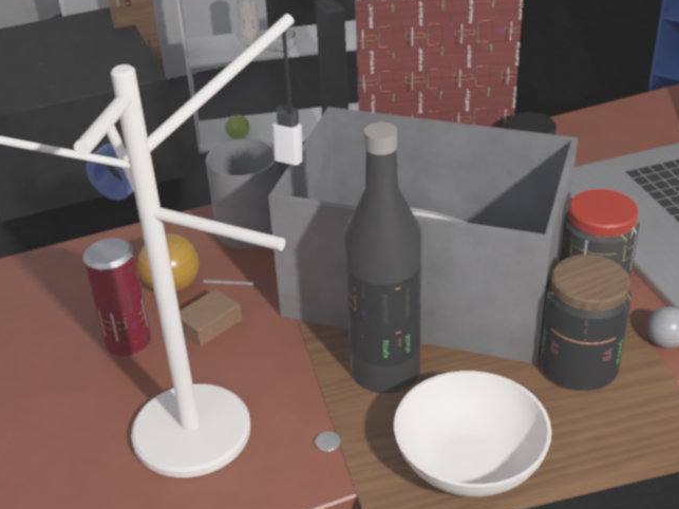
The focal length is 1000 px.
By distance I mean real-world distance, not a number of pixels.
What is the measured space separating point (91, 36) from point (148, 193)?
199.1 centimetres

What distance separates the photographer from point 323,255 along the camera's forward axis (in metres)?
1.10

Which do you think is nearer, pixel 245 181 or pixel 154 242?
pixel 154 242

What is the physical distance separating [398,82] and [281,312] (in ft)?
1.03

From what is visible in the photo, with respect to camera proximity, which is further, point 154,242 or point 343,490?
point 343,490

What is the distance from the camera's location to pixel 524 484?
3.170ft

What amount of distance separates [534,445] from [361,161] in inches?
17.28

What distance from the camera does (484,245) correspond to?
1.02 m

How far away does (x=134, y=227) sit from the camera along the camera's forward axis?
4.385 ft

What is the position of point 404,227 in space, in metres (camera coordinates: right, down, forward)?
(0.063, -0.026, 0.958)

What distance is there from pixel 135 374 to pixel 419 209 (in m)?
0.40

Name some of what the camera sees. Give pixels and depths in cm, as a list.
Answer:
- coin (327, 441): 101.7 cm
- can (117, 297): 107.8 cm
- box (209, 317): 114.6 cm
- plug (287, 136): 96.1 cm

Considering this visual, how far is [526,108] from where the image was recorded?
2.88 metres

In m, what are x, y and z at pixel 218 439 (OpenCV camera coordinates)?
(-0.123, 0.187, 1.011)

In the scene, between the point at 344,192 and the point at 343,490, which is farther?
the point at 344,192

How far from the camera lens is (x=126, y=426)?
41.37 inches

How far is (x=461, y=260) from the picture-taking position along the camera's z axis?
3.424ft

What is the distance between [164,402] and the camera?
3.464 feet
